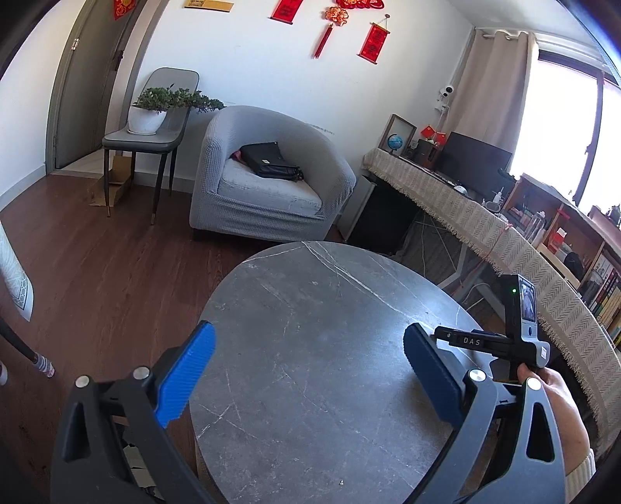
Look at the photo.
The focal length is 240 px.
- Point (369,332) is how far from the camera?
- The depth is 26.2 centimetres.
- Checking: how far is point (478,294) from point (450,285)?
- It's about 17.8 centimetres.
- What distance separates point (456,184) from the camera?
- Somewhere near 132.5 centimetres.
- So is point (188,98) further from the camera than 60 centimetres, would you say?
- Yes.
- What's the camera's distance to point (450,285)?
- About 113.5 centimetres.
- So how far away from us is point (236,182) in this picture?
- It's 92.4 centimetres away.
